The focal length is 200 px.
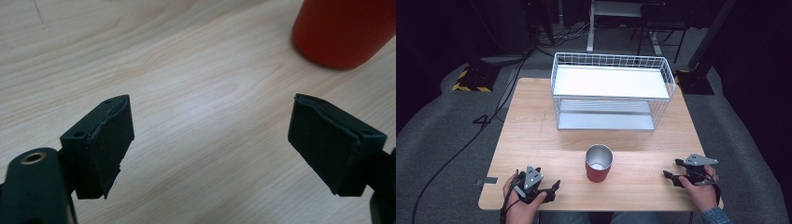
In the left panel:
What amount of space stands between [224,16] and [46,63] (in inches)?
7.02

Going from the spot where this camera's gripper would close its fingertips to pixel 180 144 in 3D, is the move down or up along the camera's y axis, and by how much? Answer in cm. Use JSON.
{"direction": "down", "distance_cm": 2.7}

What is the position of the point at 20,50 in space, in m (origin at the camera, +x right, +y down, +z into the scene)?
(-0.161, -0.056, 0.183)

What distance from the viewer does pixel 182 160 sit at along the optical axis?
0.13 meters

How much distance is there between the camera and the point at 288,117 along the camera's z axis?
0.504ft

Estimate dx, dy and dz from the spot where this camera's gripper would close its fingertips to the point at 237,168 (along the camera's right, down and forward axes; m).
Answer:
(0.021, 0.041, 0.024)

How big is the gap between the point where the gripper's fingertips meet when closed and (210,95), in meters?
0.06

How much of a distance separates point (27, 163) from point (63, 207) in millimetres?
25

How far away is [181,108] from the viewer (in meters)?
0.15

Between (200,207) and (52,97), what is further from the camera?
(52,97)

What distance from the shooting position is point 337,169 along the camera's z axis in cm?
7.3

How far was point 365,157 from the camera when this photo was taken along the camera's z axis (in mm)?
67

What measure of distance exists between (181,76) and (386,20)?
0.15 metres

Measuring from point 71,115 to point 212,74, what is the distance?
4.50 inches

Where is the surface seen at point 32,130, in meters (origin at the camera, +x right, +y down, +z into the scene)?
(-0.117, 0.013, 0.141)

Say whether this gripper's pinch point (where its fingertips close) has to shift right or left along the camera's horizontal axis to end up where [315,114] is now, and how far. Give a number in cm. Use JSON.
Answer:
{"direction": "right", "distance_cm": 4.3}

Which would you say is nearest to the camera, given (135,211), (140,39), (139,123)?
(135,211)

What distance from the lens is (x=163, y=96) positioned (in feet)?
0.53

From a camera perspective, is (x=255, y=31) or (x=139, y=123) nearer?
(x=139, y=123)

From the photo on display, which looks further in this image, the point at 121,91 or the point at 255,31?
the point at 255,31

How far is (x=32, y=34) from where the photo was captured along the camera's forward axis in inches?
7.74

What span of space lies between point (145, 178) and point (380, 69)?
223 millimetres

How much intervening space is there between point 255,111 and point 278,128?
0.070 feet

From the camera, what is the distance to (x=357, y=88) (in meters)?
0.17

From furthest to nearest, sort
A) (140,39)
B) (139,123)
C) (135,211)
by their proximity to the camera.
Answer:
1. (140,39)
2. (139,123)
3. (135,211)

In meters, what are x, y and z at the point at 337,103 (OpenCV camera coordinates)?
(0.112, -0.007, 0.162)

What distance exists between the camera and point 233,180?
12.7 cm
